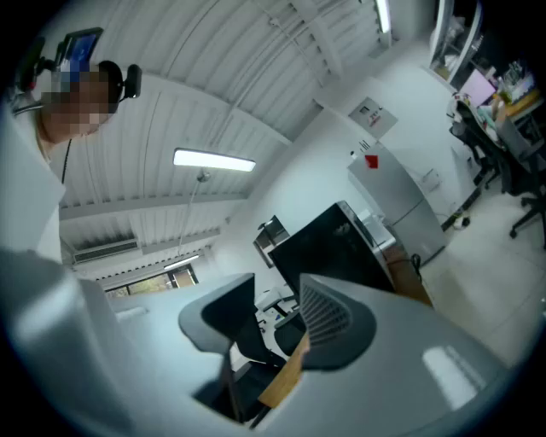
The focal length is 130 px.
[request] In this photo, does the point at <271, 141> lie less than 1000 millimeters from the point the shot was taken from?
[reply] No
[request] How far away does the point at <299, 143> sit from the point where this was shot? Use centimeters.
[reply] About 224 centimeters
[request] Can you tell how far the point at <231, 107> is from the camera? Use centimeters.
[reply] About 119 centimeters
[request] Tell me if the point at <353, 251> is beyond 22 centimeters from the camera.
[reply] Yes
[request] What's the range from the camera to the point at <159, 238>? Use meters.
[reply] About 2.51 meters
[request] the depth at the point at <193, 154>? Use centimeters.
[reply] About 120 centimeters
